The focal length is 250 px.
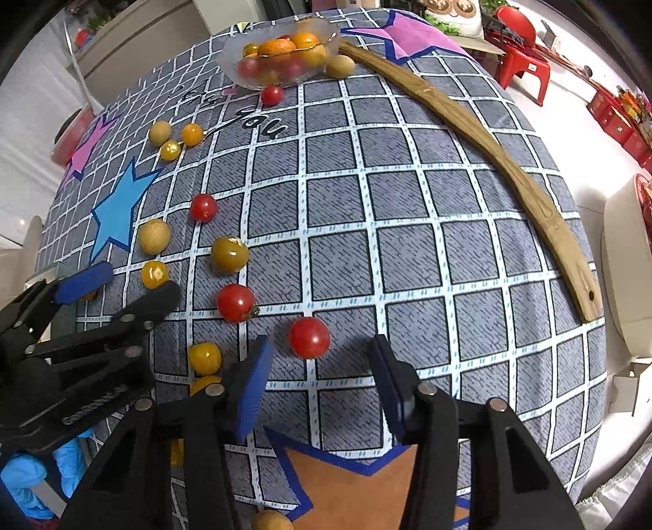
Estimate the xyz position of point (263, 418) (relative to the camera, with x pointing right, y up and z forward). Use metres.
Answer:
(-0.032, -0.079, 0.124)

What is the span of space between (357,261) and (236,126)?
0.16 m

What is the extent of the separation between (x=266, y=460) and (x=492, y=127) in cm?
29.4

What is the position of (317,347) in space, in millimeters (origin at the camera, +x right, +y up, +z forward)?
(-1, -33, 116)

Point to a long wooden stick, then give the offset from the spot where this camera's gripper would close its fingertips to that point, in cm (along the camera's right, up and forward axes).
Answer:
(481,139), offset (11.8, 14.0, 0.7)

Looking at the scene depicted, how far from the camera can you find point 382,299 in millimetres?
131

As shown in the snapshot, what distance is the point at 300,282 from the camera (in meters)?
0.14

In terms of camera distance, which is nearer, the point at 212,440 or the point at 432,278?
the point at 212,440

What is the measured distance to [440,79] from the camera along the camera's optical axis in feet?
0.54

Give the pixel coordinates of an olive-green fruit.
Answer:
(229, 255)

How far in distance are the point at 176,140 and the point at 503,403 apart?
1.025ft

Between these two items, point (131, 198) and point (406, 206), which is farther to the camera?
point (131, 198)

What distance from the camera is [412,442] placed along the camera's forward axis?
6.3cm

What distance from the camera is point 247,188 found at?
164 millimetres

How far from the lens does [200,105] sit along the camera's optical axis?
0.21 m

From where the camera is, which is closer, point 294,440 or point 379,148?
point 294,440

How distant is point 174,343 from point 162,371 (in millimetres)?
24

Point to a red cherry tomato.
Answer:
(309, 337)

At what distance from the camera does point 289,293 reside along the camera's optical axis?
0.459ft

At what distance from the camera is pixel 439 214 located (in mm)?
136
